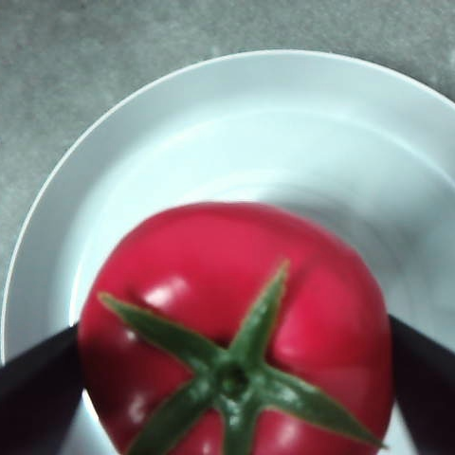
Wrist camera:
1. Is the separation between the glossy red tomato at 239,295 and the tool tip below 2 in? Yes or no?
yes
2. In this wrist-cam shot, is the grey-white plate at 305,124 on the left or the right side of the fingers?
right
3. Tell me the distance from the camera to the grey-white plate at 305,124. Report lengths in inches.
about 6.1 in
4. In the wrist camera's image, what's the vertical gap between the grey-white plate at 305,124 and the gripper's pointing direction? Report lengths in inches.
up 2.0 in
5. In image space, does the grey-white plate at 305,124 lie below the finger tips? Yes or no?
no
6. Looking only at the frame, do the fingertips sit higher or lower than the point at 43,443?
higher
